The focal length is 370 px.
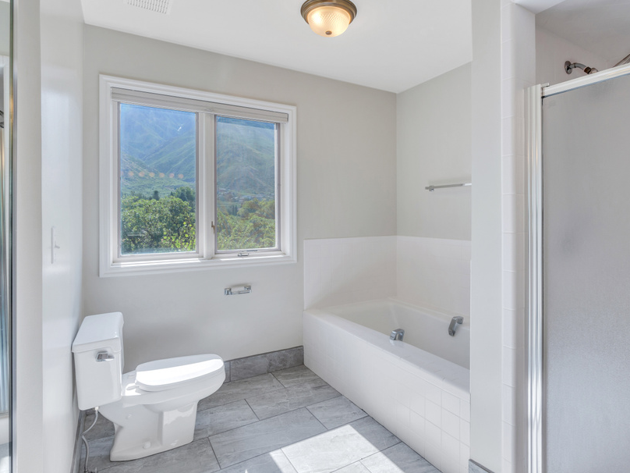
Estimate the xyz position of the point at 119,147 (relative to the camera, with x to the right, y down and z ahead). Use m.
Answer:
(-1.32, -0.60, 2.62)

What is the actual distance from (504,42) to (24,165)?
5.30 feet

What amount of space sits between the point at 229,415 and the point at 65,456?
1041 millimetres

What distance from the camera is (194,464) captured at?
1.98m

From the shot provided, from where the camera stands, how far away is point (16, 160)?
0.87 meters

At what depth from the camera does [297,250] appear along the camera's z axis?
10.3 feet

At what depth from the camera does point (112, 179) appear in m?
2.54

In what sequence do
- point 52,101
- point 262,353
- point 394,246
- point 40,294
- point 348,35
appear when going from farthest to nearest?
1. point 394,246
2. point 262,353
3. point 348,35
4. point 52,101
5. point 40,294

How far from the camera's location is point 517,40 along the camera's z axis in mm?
1387

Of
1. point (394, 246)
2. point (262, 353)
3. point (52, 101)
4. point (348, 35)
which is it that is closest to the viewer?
point (52, 101)

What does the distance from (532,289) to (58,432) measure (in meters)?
1.80

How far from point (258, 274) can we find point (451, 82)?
2195 mm

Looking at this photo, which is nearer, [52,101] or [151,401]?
[52,101]

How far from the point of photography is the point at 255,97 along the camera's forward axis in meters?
2.93

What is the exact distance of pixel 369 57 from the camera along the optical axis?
277 cm

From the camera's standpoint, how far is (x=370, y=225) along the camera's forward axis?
3497 millimetres

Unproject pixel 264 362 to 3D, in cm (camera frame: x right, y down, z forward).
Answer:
(-39, 100, 302)

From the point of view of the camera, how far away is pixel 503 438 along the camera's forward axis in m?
1.45

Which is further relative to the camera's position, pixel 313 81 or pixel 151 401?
pixel 313 81

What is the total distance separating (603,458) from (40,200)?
1942 mm

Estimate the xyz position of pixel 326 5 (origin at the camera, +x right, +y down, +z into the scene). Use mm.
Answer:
(66, -1263, 2039)

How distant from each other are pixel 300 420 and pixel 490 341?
136cm

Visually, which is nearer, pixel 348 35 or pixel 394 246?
pixel 348 35
